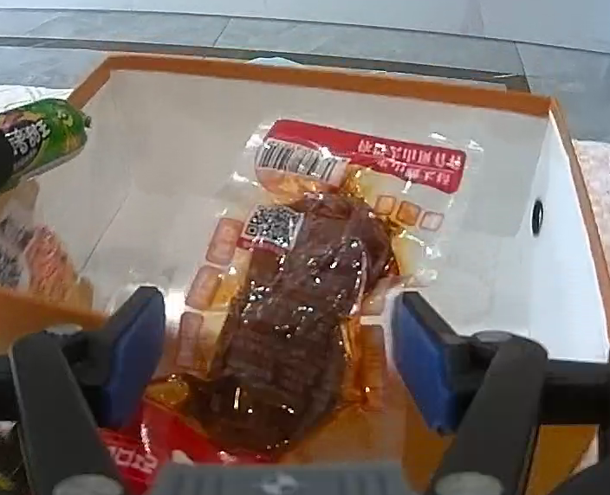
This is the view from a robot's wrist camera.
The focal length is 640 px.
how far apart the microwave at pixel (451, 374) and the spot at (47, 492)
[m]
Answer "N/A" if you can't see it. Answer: N/A
What's the camera's distance to the spot at (549, 183)? [m] Answer: 0.370
